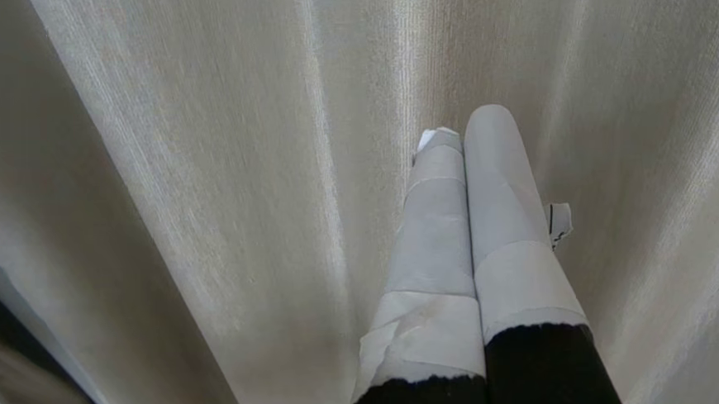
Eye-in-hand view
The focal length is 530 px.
is the surface at column 111, row 36 further away than 100 mm from cam
True or false?
=> true
The surface at column 683, row 16 vs the surface at column 236, row 20, which is nearer the lens?
=> surface at column 683, row 16
What's the camera's distance to the surface at column 412, row 59? Give it in millimetres.
=> 160
Now find how far the surface at column 692, row 27 is from the surface at column 286, row 59. Give it in millimetres.
=> 122
Need depth of the surface at column 132, row 64 from the camera. Give it in millimetres.
=> 183
